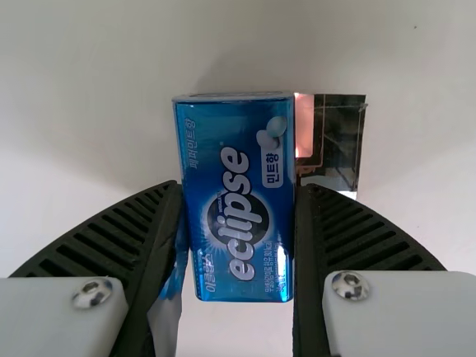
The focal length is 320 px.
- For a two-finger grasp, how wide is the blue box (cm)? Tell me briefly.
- Somewhere near 3.6 cm.
